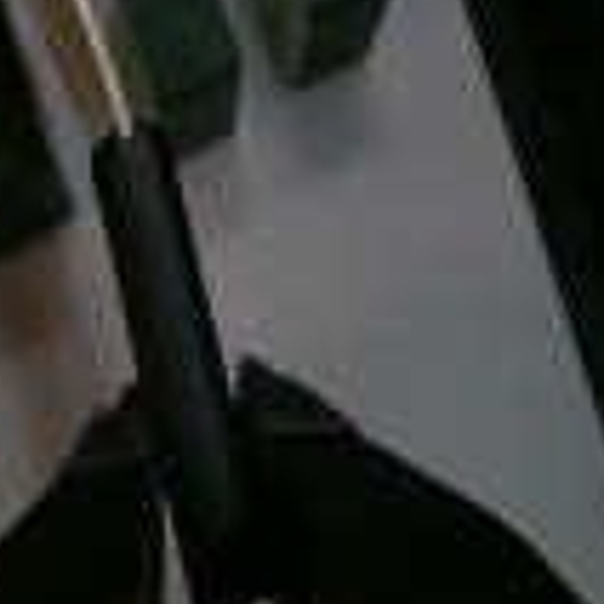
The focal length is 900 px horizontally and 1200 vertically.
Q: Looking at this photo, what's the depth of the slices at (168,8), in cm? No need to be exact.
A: 21 cm.
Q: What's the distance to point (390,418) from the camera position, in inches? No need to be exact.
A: Close to 10 in.
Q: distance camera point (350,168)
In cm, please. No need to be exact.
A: Its depth is about 25 cm.
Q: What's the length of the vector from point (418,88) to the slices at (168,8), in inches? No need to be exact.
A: It's about 3 in.
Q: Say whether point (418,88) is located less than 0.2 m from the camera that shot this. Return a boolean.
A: false
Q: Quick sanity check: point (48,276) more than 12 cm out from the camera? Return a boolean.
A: true
